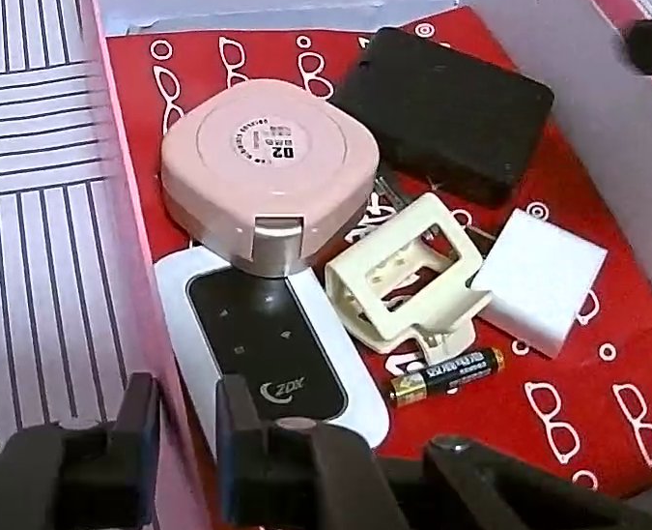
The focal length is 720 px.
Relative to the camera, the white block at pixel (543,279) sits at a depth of 0.265 meters.
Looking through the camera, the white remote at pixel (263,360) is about 0.249 meters away.
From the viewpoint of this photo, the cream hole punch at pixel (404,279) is 0.260 meters away.
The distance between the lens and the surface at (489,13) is 0.359 meters.
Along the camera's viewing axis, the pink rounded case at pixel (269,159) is 0.268 meters out.
